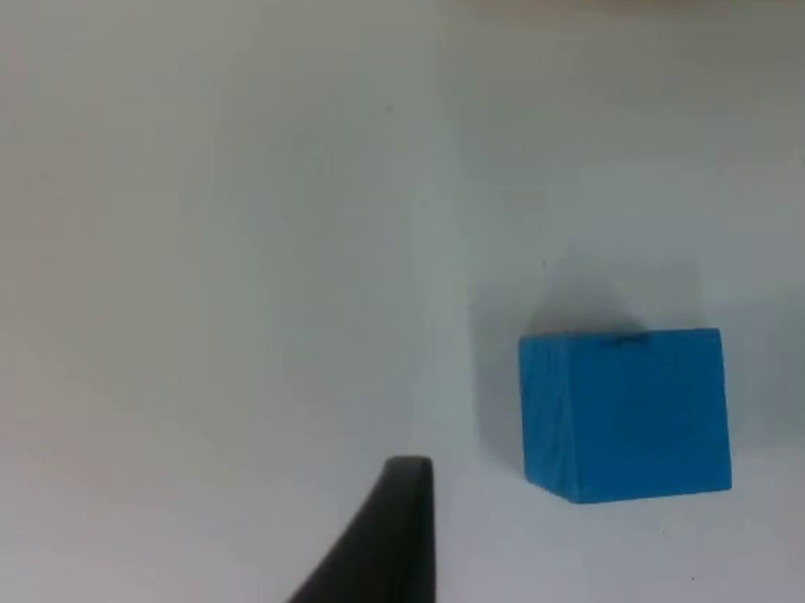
Measured end to end, the blue cube is approximately 2.6 inches.
A grasp on the blue cube requires a jaw opening of about 1.8 inches.
In this image, the depth of the blue cube is roughly 10.1 inches.
